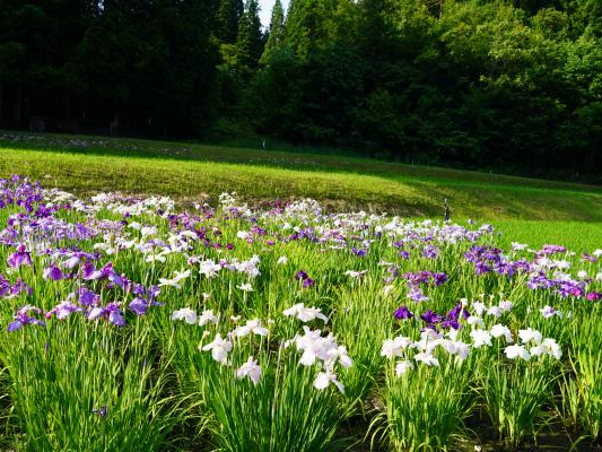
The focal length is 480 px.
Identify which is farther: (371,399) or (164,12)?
(164,12)

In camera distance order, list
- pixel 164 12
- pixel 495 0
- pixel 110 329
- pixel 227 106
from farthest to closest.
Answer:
pixel 495 0, pixel 227 106, pixel 164 12, pixel 110 329

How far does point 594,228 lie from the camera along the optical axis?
1337cm

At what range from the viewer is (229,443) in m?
2.32

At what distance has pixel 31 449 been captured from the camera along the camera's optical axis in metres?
2.21

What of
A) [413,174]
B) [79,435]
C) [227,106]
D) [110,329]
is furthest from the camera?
[227,106]

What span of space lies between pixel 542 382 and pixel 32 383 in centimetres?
299

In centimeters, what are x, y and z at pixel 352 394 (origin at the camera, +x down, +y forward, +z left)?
(107, 303, -33)

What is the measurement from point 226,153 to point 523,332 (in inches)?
888

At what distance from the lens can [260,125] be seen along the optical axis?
4687 cm

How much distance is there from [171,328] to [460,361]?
1.94 metres

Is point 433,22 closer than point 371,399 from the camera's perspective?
No

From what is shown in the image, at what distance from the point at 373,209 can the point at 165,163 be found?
6925 millimetres

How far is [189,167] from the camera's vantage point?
15.3m

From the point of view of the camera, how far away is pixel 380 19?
168 feet

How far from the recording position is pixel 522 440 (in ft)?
9.80

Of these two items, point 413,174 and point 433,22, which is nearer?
point 413,174

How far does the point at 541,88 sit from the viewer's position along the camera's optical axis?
46.2 metres

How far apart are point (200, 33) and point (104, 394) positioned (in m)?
39.4

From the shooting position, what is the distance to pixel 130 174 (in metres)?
13.2

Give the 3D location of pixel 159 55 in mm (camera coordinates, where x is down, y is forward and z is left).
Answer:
(-12099, 33948, 10053)

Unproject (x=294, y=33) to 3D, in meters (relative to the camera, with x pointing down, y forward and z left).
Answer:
(-22.74, 56.46, 0.81)

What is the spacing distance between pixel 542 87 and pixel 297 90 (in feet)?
77.4
